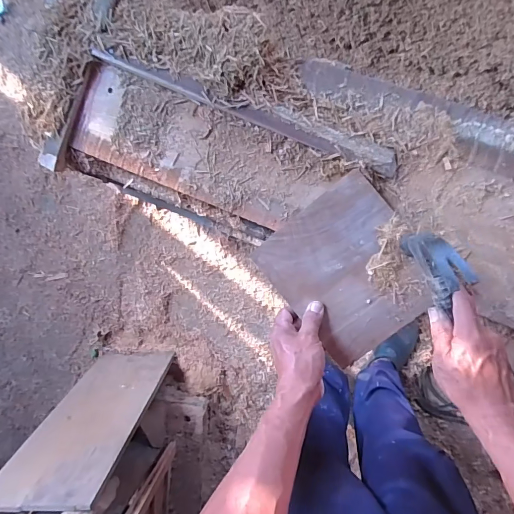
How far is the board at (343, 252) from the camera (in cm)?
48.9
